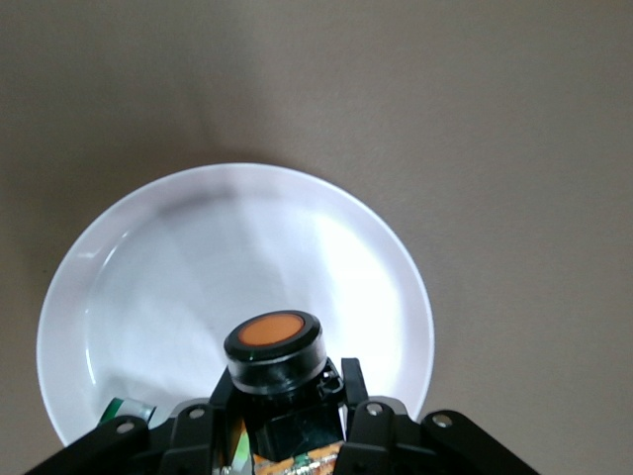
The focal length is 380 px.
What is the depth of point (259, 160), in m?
0.184
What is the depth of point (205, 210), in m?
0.178
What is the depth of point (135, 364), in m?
0.186
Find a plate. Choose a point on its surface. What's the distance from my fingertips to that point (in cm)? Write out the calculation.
Where the fingertips would meet: at (293, 378), depth: about 16.4 cm
Plate: at (214, 246), depth: about 18.2 cm
Forward = object depth - fingertip depth = 18.2 - 16.4 = 1.8 cm
Right of the fingertips: about -3.9 cm
Down from the fingertips: about -5.6 cm
Straight-line distance = sqrt(forward^2 + right^2 + down^2) = sqrt(1.8^2 + (-3.9)^2 + (-5.6)^2) = 7.1 cm
